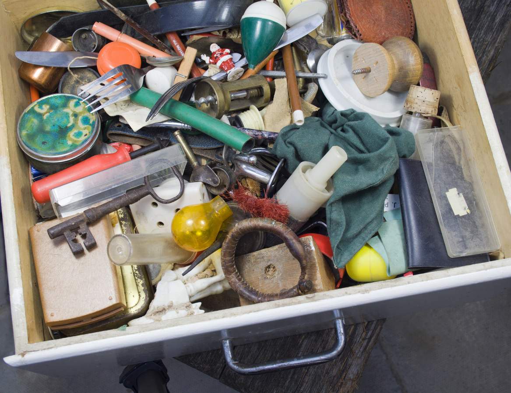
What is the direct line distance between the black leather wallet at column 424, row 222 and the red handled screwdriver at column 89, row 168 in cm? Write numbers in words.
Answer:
thirty-two centimetres
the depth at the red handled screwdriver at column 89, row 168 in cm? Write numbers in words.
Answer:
forty-eight centimetres
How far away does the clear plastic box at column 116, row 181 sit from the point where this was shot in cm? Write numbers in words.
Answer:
forty-eight centimetres
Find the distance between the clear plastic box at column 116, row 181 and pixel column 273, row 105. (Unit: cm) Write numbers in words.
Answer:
eighteen centimetres
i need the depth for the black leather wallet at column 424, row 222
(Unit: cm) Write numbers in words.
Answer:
forty-five centimetres
